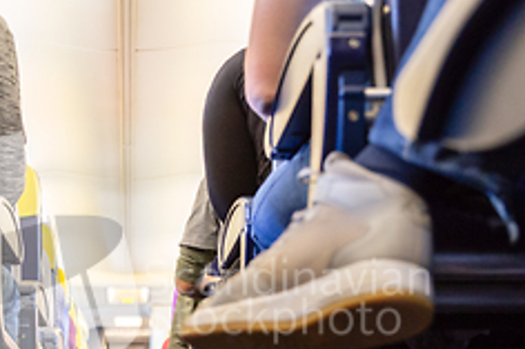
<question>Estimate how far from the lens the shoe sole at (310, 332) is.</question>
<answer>0.807 metres</answer>
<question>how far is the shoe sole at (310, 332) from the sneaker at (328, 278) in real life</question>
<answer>0.054 metres</answer>
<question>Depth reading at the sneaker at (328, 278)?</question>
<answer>0.787 metres</answer>
